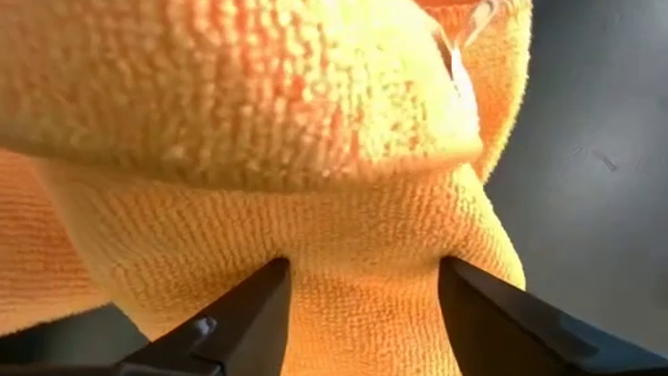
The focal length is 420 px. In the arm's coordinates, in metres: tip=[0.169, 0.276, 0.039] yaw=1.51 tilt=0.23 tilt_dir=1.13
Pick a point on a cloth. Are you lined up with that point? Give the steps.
Cloth: at (370, 304)
Where the gripper would land: (376, 280)
Gap right in the image ≈ -0.002 m
Gap up in the image ≈ -0.008 m
Image right, in the arm's axes = (cos(yaw), sin(yaw)) = (cos(1.51), sin(1.51)) = (0.061, 0.998)
Image up, in the arm's axes = (-sin(yaw), cos(yaw)) = (-0.998, 0.061)
Move = gap right * image right + gap up * image up = -0.002 * (0.061, 0.998) + (-0.008) * (-0.998, 0.061) = (0.008, -0.002) m
New position = tip + move = (0.169, 0.276) + (0.008, -0.002) = (0.177, 0.274) m
Distance to move = sqrt(0.008^2 + (-0.002)^2) = 0.008 m
Lined up (within 0.02 m)? 0.008 < 0.02, so yes
